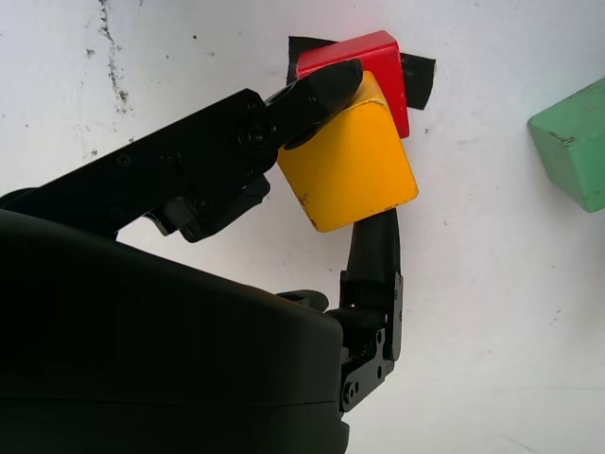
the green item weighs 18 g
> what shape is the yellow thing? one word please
cube
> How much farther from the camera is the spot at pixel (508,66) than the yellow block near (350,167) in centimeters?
About 7.7 centimetres
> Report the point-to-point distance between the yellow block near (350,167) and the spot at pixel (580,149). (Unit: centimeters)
About 13.5 centimetres
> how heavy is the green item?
18 g
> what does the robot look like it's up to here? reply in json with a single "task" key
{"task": "stacking the yellow block on the red block"}
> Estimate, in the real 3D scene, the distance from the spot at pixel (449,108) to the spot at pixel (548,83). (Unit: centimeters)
About 5.6 centimetres
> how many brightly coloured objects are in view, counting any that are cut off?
there are three of them.
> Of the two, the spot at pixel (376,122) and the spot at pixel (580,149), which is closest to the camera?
The spot at pixel (376,122)
